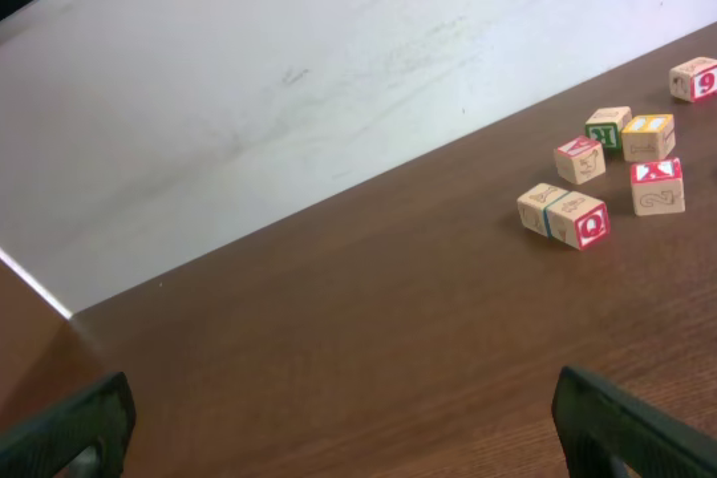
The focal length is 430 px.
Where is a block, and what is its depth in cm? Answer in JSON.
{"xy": [697, 77], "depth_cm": 41.1}
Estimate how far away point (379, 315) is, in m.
0.376
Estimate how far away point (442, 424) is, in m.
0.267
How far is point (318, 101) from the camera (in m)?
0.569
